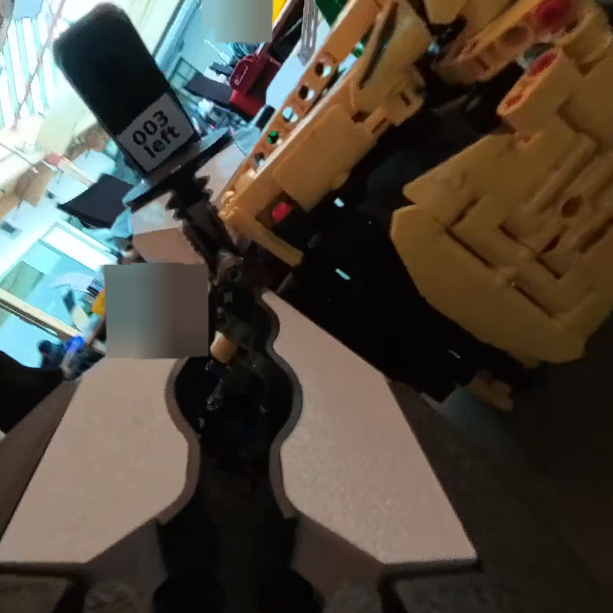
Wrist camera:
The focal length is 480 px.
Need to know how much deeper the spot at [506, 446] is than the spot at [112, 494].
10.4cm
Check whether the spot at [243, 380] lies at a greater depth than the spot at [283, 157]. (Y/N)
Y
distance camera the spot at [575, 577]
6.5cm
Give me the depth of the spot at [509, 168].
11.3cm
